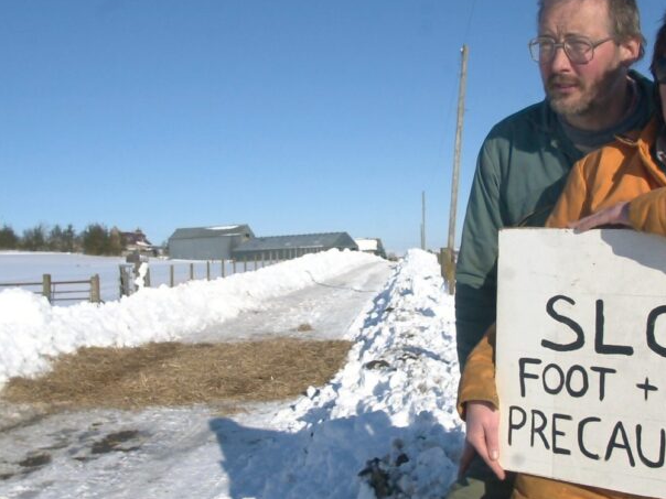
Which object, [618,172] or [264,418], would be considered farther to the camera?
[264,418]

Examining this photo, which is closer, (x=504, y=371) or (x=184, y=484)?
(x=504, y=371)

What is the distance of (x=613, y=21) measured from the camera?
2.19 meters

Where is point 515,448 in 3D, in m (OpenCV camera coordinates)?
(0.53, 0.58, 1.98)

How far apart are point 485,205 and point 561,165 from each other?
30 centimetres

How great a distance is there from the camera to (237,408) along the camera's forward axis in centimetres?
692

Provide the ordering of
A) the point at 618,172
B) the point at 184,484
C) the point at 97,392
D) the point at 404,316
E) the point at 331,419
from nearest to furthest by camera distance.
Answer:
the point at 618,172 → the point at 184,484 → the point at 331,419 → the point at 97,392 → the point at 404,316

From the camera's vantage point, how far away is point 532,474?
1962mm

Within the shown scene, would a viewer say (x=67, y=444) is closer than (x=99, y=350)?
Yes

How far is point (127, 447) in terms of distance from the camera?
5728 millimetres

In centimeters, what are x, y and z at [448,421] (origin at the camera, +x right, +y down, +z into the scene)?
(80, 119, 477)

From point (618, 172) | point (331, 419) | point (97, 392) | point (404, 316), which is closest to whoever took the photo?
point (618, 172)

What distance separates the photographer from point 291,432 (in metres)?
6.00

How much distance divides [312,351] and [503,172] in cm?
751

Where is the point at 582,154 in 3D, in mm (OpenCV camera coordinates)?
(870, -330, 2361)

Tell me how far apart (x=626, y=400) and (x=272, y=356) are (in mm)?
7983

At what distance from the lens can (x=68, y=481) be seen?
4.95 m

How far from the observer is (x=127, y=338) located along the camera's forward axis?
1071cm

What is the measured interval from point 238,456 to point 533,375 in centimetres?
394

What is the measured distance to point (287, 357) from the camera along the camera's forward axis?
30.8 ft

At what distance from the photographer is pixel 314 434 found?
204 inches

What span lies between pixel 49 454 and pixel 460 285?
4.29m

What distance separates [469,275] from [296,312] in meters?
12.7
